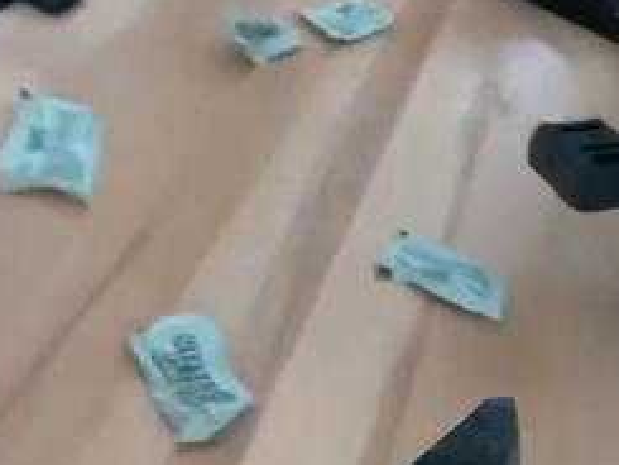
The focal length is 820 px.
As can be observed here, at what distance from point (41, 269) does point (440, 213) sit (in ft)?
0.566

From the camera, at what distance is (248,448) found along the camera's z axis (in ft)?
0.921

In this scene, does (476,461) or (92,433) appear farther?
(92,433)

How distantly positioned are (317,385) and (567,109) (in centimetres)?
27.6

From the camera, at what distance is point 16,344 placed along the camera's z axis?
0.292 m

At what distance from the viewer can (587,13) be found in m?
0.572

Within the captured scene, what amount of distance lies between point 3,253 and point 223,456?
0.109 meters

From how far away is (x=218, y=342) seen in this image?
12.00 inches

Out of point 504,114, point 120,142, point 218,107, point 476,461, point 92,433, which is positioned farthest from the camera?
point 504,114

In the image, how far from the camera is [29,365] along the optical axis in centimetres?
28.7

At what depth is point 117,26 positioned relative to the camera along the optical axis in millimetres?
432

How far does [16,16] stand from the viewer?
0.418 metres

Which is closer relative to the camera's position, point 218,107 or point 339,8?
point 218,107

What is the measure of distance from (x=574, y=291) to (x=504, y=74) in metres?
0.178

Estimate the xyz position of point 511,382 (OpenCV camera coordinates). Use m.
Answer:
(0.082, 0.061, 0.325)

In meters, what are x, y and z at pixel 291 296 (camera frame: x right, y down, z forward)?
(-0.006, 0.026, 0.333)

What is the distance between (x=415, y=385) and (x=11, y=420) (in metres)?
0.135

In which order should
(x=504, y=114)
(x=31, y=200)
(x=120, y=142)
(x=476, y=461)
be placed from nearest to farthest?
(x=476, y=461) < (x=31, y=200) < (x=120, y=142) < (x=504, y=114)

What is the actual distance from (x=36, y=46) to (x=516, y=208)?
231 mm

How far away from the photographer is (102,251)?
1.076 feet

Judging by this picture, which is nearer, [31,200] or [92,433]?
[92,433]

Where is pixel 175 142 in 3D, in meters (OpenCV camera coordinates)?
(-0.055, -0.038, 0.382)

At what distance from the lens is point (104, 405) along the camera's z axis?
0.282 metres
